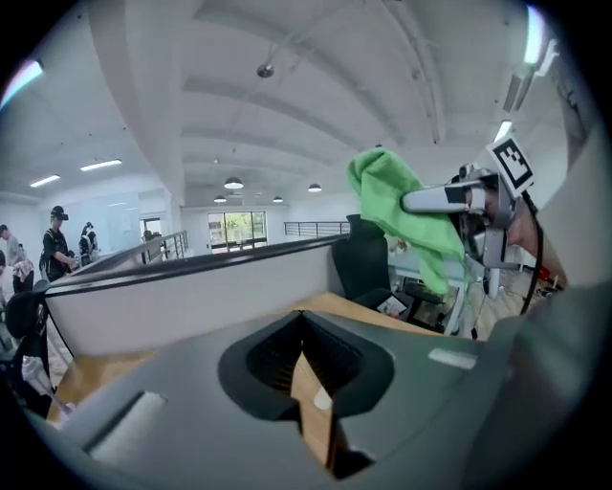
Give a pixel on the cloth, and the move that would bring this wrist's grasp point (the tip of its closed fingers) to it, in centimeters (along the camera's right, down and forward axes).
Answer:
(403, 215), offset (11.5, -8.6, 4.5)

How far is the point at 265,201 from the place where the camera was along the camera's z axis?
690.6 cm

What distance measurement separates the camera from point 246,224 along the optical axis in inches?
260.89

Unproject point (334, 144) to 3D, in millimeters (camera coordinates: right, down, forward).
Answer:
(1108, -3410, 4409)

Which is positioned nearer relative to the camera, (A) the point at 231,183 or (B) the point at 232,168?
(A) the point at 231,183

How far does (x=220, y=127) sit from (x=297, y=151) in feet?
8.721

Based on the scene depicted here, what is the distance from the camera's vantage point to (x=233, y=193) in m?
6.161

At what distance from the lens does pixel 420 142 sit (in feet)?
10.953

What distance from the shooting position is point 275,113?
274.5cm

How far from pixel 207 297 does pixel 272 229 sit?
6715mm

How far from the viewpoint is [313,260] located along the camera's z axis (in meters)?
0.730

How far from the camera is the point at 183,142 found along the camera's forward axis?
2.754 metres

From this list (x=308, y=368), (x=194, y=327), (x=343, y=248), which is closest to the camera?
(x=308, y=368)

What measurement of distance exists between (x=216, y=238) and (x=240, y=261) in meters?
6.649

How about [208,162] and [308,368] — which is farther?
[208,162]

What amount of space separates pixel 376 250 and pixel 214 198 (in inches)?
270.12

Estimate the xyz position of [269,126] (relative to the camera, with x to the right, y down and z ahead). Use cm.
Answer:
(-89.6, -313.5, 323.1)

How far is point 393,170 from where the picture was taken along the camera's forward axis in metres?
0.142
